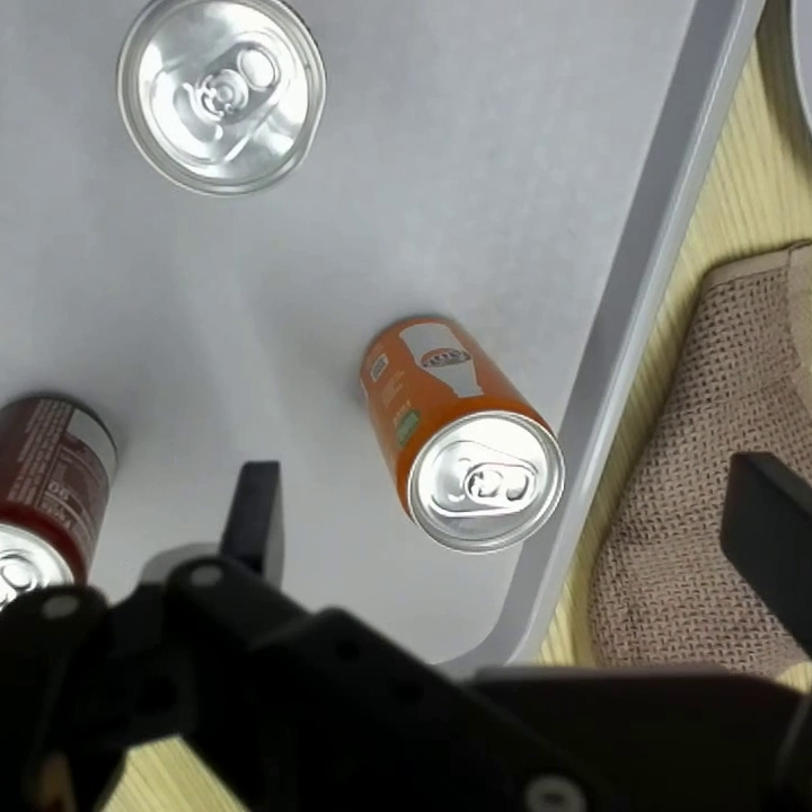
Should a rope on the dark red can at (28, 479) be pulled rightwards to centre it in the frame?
Yes.
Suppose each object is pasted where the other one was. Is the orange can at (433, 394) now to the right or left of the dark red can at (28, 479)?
Left.
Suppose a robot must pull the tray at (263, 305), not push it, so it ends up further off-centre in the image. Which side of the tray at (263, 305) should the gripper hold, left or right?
Left.
